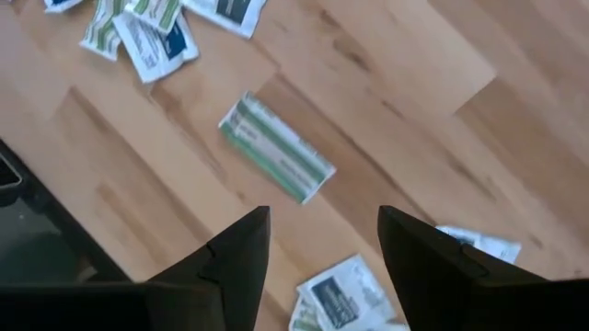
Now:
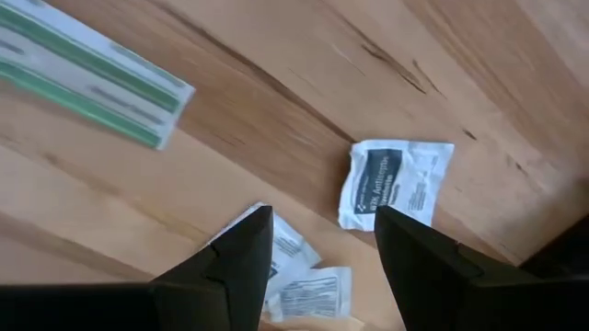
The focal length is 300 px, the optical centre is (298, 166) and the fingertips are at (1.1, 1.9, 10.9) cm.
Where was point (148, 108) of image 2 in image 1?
[306, 177]
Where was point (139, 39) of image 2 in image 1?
[314, 139]
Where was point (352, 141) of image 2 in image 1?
[435, 224]
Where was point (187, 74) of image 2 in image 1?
[334, 161]
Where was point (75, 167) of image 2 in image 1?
[251, 204]
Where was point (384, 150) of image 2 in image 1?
[460, 235]
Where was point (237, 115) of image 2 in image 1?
[358, 192]
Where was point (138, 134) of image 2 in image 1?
[295, 192]
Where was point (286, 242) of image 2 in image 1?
[371, 293]
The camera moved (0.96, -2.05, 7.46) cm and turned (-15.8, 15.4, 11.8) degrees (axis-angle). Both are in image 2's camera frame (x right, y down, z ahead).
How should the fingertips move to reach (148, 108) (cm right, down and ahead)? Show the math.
In image 1: (306, 177)
Lens distortion: small
With the camera's turn undone = (306, 177) rotated by (15.8, -15.4, -11.8) degrees = (216, 99)
Shift in x = 216 - 148 = 68 px
Pixels from centre = 216 - 298 = -82 px
Depth = (focal length * move right - pixels from centre * move ahead) / shift = (300 * 0.96 - (-82) * 7.46) / 68 = (288 - (-611.72)) / 68 = 899.72 / 68 = 13.2 cm
Right of the camera = (x - centre x) * depth / focal length = (148 - 298) * 13.2 / 300 = -6.6 cm
Down from the camera = (y - centre y) * depth / focal length = (108 - 166) * 13.2 / 300 = -2.6 cm
Offset = (right, down, depth) - fingertips = (-6.6, -2.6, 13.2) - (1.1, 1.9, 10.9) = (-7.7, -4.5, 2.3) cm
Would the fingertips close on that exact spot? no
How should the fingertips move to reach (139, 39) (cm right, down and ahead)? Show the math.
In image 1: (314, 139)
Lens distortion: small
With the camera's turn undone = (314, 139) rotated by (15.8, -15.4, -11.8) degrees = (215, 55)
Shift in x = 215 - 139 = 76 px
Pixels from centre = 215 - 298 = -83 px
Depth = (focal length * move right - pixels from centre * move ahead) / shift = (300 * 0.96 - (-83) * 7.46) / 76 = (288 - (-619.18)) / 76 = 907.18 / 76 = 11.9 cm
Right of the camera = (x - centre x) * depth / focal length = (139 - 298) * 11.9 / 300 = -6.3 cm
Down from the camera = (y - centre y) * depth / focal length = (39 - 166) * 11.9 / 300 = -5.0 cm
Offset = (right, down, depth) - fingertips = (-6.3, -5.0, 11.9) - (1.1, 1.9, 10.9) = (-7.4, -6.9, 1.0) cm
Would the fingertips close on that exact spot? no
